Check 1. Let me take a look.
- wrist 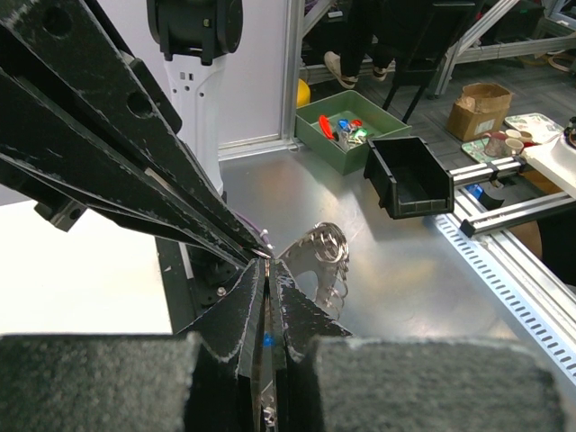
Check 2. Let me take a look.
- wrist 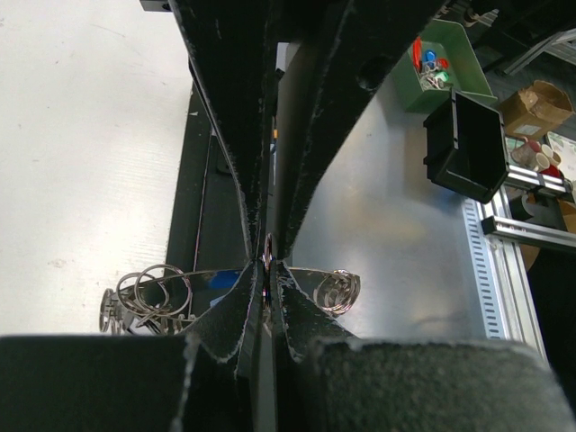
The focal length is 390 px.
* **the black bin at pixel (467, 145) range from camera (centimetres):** 77.9
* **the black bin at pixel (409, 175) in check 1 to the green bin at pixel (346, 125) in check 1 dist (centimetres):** 21.9
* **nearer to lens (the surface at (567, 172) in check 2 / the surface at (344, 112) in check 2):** surface at (344, 112) in check 2
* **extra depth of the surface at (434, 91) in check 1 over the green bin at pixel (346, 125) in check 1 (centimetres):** 205.3
